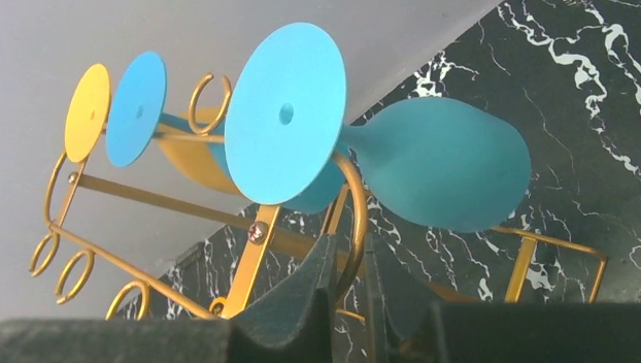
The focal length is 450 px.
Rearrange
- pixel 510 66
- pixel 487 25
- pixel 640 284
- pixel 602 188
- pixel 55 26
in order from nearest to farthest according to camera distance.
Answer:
1. pixel 640 284
2. pixel 602 188
3. pixel 55 26
4. pixel 510 66
5. pixel 487 25

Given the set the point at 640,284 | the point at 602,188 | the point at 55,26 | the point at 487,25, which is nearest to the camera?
the point at 640,284

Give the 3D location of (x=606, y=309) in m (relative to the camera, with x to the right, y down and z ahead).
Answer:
(0.024, 0.011, 0.035)

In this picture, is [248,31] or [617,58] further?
[248,31]

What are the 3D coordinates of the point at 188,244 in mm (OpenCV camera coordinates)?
(-234, 113, 817)

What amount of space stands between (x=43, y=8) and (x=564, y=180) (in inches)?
19.91

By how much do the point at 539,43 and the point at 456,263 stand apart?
0.253m

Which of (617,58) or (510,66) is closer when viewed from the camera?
(617,58)

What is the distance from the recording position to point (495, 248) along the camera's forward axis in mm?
444

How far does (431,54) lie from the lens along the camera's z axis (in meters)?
0.556

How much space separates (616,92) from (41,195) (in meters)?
0.694

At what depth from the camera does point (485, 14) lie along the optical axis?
0.518 meters

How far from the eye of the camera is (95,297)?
2.985 ft

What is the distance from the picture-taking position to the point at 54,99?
50.0 cm

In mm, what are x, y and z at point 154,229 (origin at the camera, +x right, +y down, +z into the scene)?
(-269, 78, 750)

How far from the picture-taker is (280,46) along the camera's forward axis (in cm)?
19.1

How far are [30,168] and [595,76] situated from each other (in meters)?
0.652

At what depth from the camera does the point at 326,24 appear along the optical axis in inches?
19.59

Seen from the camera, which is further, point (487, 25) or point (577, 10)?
point (487, 25)

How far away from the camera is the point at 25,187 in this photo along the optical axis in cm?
60.3

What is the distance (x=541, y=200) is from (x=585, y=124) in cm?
8.4

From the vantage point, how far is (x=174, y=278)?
0.852 meters

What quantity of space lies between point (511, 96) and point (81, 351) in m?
0.502
